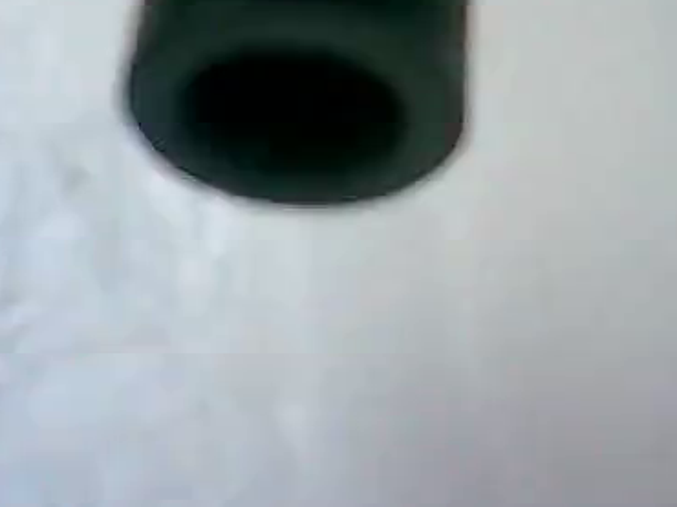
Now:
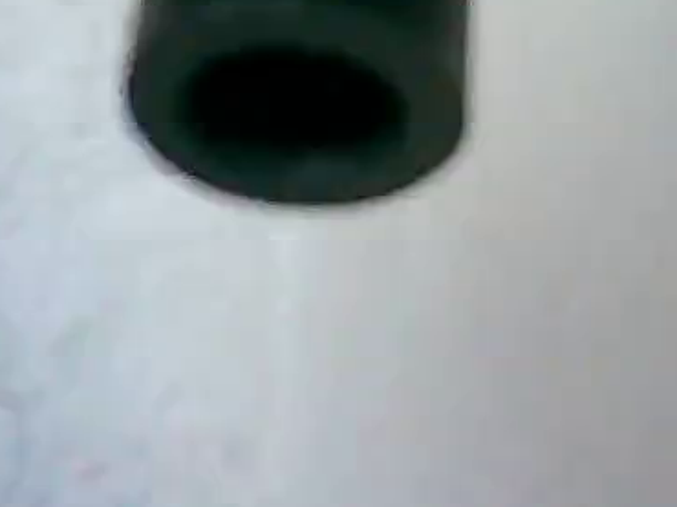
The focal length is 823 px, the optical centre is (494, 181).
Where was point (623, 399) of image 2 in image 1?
[648, 315]
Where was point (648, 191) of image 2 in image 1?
[663, 72]
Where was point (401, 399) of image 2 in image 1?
[396, 341]
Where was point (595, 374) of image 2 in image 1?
[614, 291]
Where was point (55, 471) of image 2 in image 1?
[36, 450]
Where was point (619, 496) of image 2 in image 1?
[652, 413]
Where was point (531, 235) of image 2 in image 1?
[522, 142]
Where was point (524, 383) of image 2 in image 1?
[533, 309]
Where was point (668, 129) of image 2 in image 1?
out of view
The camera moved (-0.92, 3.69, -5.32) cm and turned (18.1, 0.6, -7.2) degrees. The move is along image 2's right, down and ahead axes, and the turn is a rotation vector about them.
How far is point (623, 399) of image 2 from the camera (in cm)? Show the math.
In image 1: (648, 315)
Lens distortion: small
Without the rotation = (648, 315) rotated by (-18.1, -0.6, 7.2) degrees = (619, 626)
Disparity in y = 626 - 399 = 227 px
Pixels from centre = 626 - 181 = 445 px
Depth = (focal length * move down - pixels from centre * move ahead) / disparity = (823 * 3.69 - 445 * (-5.32)) / 227 = (3036.87 - (-2367.4)) / 227 = 5404.27 / 227 = 23.8 cm
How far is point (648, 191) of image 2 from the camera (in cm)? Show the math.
In image 1: (663, 72)
Lens distortion: small
Without the rotation = (663, 72) rotated by (-18.1, -0.6, 7.2) degrees = (652, 356)
Disparity in y = 356 - 191 = 165 px
Pixels from centre = 356 - 181 = 175 px
Depth = (focal length * move down - pixels from centre * move ahead) / disparity = (823 * 3.69 - 175 * (-5.32)) / 165 = (3036.87 - (-931)) / 165 = 3967.87 / 165 = 24.0 cm
